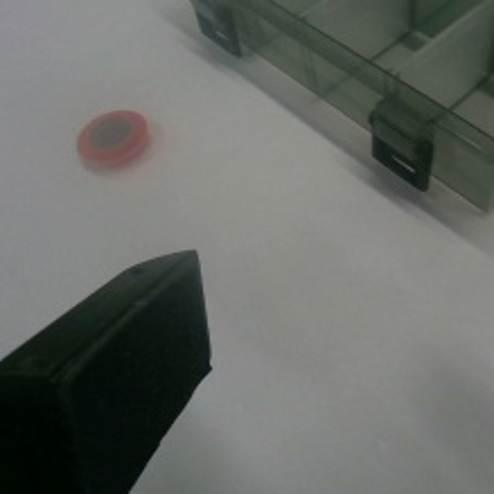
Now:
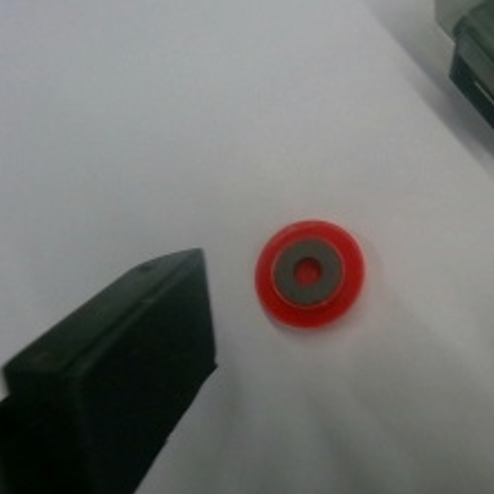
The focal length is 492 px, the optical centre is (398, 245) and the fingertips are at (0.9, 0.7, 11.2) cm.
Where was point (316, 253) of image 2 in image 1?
[118, 124]
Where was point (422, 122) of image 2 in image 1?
[191, 61]
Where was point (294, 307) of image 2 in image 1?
[100, 153]
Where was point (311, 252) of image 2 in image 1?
[115, 124]
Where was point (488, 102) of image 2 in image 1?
[219, 35]
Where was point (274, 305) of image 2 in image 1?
[87, 154]
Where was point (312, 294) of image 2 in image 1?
[113, 144]
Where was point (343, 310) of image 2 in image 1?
[136, 155]
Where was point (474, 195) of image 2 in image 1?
[224, 90]
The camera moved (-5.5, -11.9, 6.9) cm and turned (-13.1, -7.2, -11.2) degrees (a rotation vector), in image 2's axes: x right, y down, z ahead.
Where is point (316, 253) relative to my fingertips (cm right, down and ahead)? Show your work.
Match in image 1: (118, 124)
Lens distortion: small
Without the rotation = (118, 124) rotated by (13.1, 7.2, 11.2) degrees = (212, -43)
Disparity in y = -43 - 253 = -296 px
Pixels from centre = -43 - 245 = -288 px
Depth = (focal length * move down - pixels from centre * move ahead) / disparity = (492 * (-11.9) - (-288) * 6.9) / (-296) = (-5854.8 - (-1987.2)) / (-296) = -3867.6 / (-296) = 13.1 cm
Right of the camera = (x - centre x) * depth / focal length = (316 - 398) * 13.1 / 492 = -2.2 cm
Down from the camera = (y - centre y) * depth / focal length = (253 - 245) * 13.1 / 492 = 0.2 cm
Offset = (right, down, depth) - fingertips = (-2.2, 0.2, 13.1) - (0.9, 0.7, 11.2) = (-3.1, -0.5, 1.9) cm
Between the fingers? no
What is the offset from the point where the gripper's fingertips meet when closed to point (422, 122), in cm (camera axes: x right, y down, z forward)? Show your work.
Match in image 1: (191, 61)
Lens distortion: small
Without the rotation = (191, 61) rotated by (13.1, 7.2, 11.2) degrees = (292, -106)
Disparity in y = -106 - 122 = -228 px
Pixels from centre = -106 - 245 = -351 px
Depth = (focal length * move down - pixels from centre * move ahead) / disparity = (492 * (-11.9) - (-351) * 6.9) / (-228) = (-5854.8 - (-2421.9)) / (-228) = -3432.9 / (-228) = 15.1 cm
Right of the camera = (x - centre x) * depth / focal length = (422 - 398) * 15.1 / 492 = 0.7 cm
Down from the camera = (y - centre y) * depth / focal length = (122 - 245) * 15.1 / 492 = -3.8 cm
Offset = (right, down, depth) - fingertips = (0.7, -3.8, 15.1) - (0.9, 0.7, 11.2) = (-0.2, -4.5, 3.9) cm
Between the fingers? no
